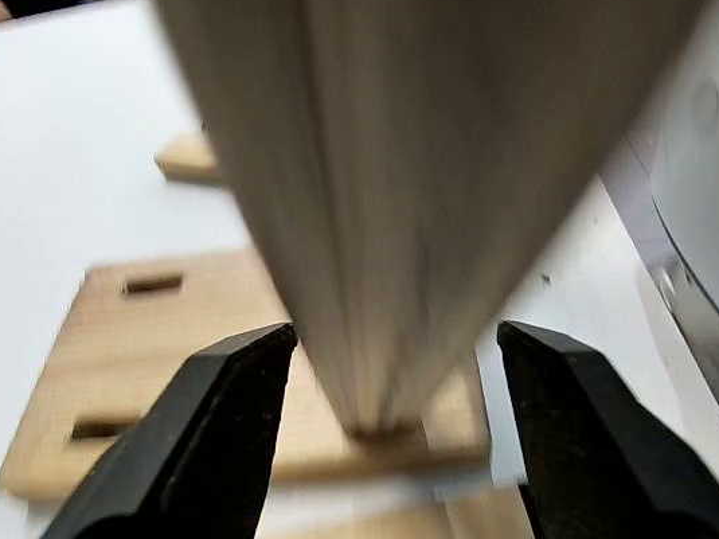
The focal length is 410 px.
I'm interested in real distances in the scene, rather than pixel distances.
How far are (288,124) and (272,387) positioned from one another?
0.052 meters

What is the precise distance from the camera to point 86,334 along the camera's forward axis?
0.776ft

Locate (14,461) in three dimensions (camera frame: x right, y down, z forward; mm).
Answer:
(-162, 90, 192)

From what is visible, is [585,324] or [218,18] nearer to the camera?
[218,18]

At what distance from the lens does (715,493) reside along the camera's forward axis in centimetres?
4.8

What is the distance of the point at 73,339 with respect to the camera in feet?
0.771

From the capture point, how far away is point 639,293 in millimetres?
245

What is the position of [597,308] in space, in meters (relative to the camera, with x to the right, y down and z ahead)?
(0.147, 0.024, 0.243)

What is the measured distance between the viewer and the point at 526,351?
0.078 meters

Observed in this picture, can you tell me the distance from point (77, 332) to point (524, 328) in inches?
9.86

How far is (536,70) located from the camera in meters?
0.047

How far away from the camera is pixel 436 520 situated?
160 millimetres

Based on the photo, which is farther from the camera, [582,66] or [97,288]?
[97,288]

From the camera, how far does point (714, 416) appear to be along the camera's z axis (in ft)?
0.627

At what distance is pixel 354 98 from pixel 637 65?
0.106 feet

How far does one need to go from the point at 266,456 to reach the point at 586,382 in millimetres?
62

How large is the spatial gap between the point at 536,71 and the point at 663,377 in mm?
233

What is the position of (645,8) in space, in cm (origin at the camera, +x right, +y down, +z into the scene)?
(2.9, -2.6, 4.1)

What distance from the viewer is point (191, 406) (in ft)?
0.201

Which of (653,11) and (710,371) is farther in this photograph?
(710,371)

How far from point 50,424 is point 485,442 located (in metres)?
0.209
